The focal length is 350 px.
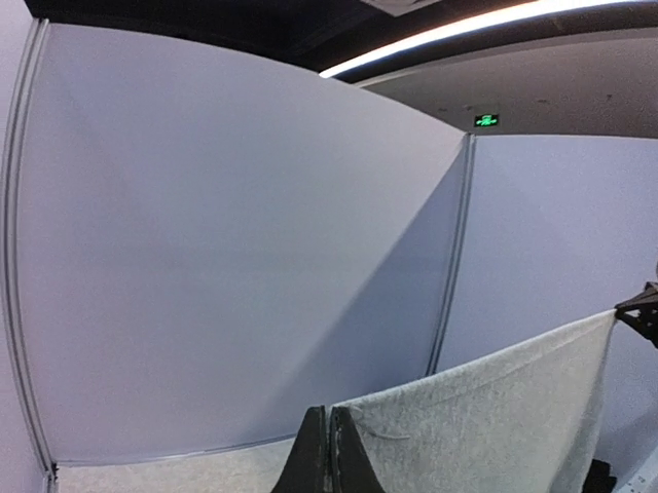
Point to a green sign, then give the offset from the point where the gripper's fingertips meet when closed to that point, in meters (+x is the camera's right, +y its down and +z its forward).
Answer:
(486, 120), offset (1.341, -1.063, 2.520)

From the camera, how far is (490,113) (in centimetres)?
256.2

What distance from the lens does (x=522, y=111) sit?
2.31 m

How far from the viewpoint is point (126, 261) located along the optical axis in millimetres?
600

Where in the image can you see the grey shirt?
[483, 421]

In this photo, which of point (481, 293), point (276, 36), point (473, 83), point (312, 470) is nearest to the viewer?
point (312, 470)

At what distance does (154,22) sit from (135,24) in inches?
7.13

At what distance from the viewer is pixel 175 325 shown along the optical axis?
671mm

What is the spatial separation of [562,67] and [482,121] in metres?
0.88

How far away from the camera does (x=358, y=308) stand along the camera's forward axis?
3.039ft

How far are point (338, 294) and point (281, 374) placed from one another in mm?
251

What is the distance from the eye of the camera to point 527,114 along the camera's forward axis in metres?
2.30

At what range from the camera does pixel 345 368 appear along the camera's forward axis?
0.94 m

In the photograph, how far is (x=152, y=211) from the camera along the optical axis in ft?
2.01

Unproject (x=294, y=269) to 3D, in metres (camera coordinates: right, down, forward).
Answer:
(-0.074, 0.065, 0.802)

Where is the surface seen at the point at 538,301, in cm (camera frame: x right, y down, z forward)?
(59.7, 17.0, 85.7)

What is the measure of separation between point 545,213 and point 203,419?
104.7cm

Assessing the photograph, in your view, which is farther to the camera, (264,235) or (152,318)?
(264,235)

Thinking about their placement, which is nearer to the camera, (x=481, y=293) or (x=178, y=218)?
(x=178, y=218)
